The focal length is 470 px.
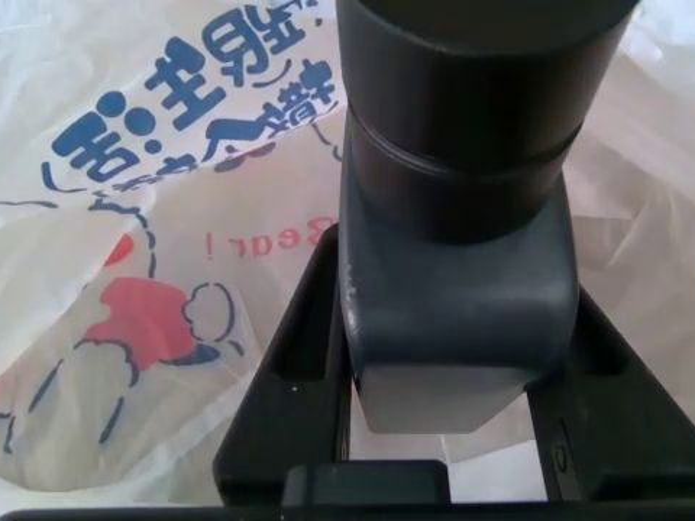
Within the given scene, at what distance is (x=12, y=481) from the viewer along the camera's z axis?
0.614 feet

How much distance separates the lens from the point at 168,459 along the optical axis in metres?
0.193

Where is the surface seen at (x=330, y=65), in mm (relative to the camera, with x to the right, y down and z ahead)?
(-6, -76, 186)

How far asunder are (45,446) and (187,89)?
0.147 metres

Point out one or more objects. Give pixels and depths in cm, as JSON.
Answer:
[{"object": "bag", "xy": [113, 216], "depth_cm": 21.7}, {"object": "bottle", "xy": [453, 216], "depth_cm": 6.9}]

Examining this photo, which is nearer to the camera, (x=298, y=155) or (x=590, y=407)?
(x=590, y=407)

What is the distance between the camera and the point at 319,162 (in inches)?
9.46

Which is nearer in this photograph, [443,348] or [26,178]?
[443,348]

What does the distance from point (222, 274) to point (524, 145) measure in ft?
0.611

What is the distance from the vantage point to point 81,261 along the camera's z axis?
0.210 m

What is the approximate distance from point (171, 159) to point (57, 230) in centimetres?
6.5

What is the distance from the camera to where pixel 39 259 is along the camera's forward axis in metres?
0.200

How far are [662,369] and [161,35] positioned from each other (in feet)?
0.793

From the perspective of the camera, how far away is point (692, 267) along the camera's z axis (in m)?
0.212

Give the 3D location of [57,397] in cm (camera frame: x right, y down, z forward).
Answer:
(-11.7, 5.5, 20.1)

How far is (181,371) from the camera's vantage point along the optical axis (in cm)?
20.7

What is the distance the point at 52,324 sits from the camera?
20.5 centimetres

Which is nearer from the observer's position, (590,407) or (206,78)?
(590,407)
